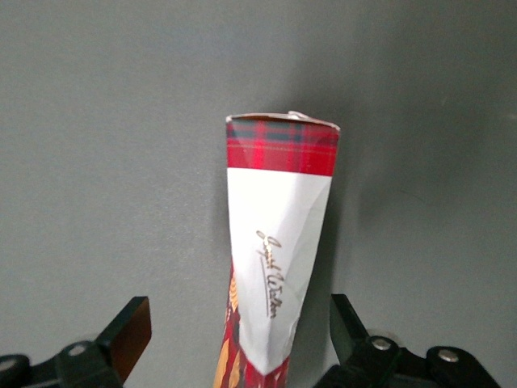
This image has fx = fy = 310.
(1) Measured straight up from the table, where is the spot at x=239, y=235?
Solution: roughly 10.6 centimetres
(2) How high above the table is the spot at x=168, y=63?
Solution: roughly 0.0 centimetres
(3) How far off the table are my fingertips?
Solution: roughly 6.3 centimetres
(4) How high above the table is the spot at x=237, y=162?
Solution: roughly 10.5 centimetres
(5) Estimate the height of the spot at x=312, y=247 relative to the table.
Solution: roughly 10.6 centimetres
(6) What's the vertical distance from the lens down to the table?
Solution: roughly 21.4 centimetres
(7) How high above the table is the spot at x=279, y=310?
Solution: roughly 11.3 centimetres
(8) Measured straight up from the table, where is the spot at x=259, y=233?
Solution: roughly 11.1 centimetres
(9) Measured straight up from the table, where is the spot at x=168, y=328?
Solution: roughly 0.0 centimetres
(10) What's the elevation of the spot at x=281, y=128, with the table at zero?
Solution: roughly 10.9 centimetres
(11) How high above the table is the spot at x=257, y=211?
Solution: roughly 11.0 centimetres
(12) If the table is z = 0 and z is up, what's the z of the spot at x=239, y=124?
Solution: roughly 10.5 centimetres
